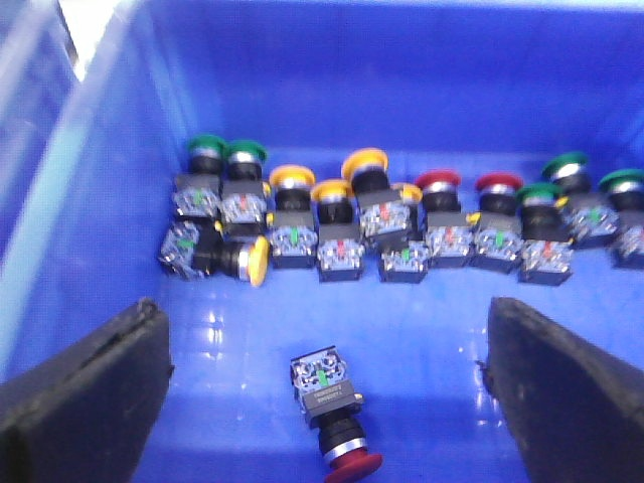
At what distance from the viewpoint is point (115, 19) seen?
306 millimetres

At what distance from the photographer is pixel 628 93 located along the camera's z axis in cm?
39.3

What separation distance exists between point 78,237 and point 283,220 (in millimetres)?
161

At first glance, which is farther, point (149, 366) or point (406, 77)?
point (406, 77)

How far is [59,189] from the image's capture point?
0.238 metres

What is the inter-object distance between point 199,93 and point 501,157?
273 millimetres

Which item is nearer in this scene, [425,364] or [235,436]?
[235,436]

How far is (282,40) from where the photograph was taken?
0.352 m

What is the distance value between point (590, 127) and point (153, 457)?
1.389 feet

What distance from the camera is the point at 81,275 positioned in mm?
254

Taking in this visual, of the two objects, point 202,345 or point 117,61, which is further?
point 202,345

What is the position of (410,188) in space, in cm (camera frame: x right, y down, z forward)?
(7.0, -2.5, 39.9)

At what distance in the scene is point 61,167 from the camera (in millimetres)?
244

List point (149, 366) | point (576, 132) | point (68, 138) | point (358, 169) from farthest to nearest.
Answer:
point (576, 132), point (358, 169), point (68, 138), point (149, 366)

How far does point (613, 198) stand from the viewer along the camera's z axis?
1.339 ft

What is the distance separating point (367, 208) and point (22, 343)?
0.750 ft

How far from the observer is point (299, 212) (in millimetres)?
387

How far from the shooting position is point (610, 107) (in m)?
0.405

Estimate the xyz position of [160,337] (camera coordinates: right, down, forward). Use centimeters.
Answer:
(-3.0, 2.2, 9.3)

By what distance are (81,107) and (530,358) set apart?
258 millimetres

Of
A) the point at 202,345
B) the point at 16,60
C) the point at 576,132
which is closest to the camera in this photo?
the point at 16,60

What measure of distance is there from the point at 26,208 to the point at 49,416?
199mm

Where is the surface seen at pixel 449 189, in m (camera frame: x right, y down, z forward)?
(0.103, -0.024, 0.402)
